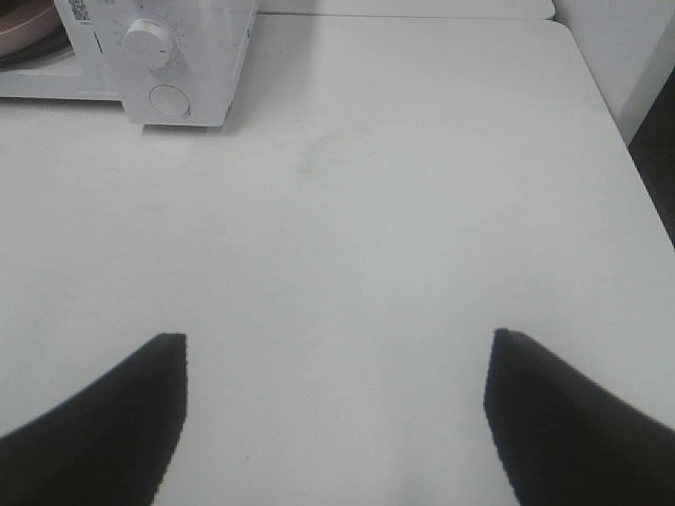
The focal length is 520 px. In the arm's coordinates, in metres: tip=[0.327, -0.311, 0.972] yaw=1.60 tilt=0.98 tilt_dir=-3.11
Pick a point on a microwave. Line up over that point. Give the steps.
Microwave: pixel (180, 54)
Where the gripper would land: below the picture
Error right in the picture ≈ -0.129 m
Error up in the picture ≈ 0.348 m
Picture right, in the arm's axes = (cos(yaw), sin(yaw)) = (cos(1.60), sin(1.60)) = (-0.029, 1.000)
Picture up, in the arm's axes = (-sin(yaw), cos(yaw)) = (-1.000, -0.029)
Move = error right × picture right + error up × picture up = -0.129 × (-0.029, 1.000) + 0.348 × (-1.000, -0.029) = (-0.344, -0.139) m
Target = tip + move = (0.327, -0.311) + (-0.344, -0.139) = (-0.017, -0.450) m
Length of the move = √((-0.344)² + (-0.139)²) = 0.371 m
Lined up to begin with (within 0.02 m)? 0.371 ≥ 0.02, so no
